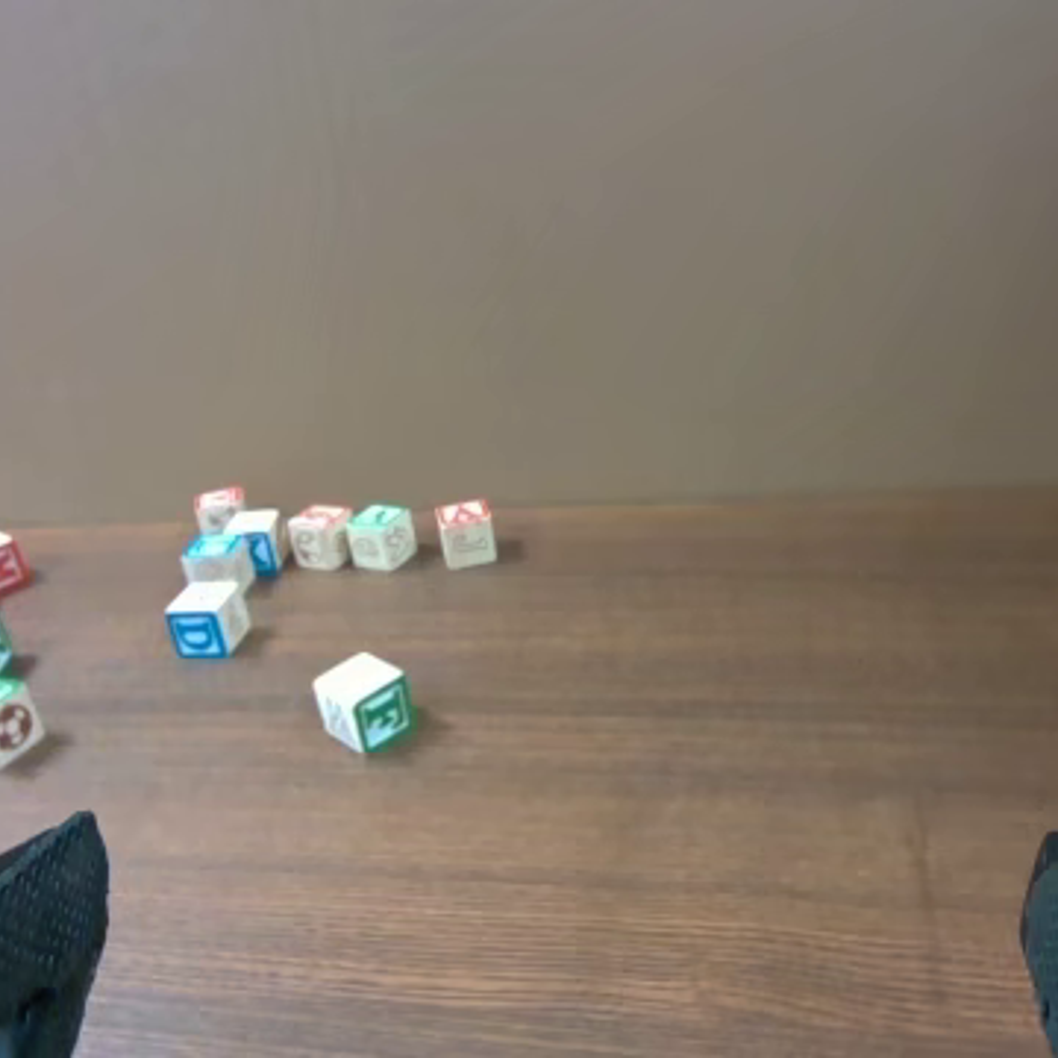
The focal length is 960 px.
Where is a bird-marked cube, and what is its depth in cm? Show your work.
Position in the image: (207, 615)
Endpoints: (168, 620), (248, 620)
Size in pixels = 248 - 168 = 80 px
Actual size ≈ 4.0 cm
Distance = focal length * actual size / size in pixels = 960 * 4.0 / 80 = 48.0 cm
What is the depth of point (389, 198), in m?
0.58
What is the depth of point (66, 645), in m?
0.54
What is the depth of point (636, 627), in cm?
50.2
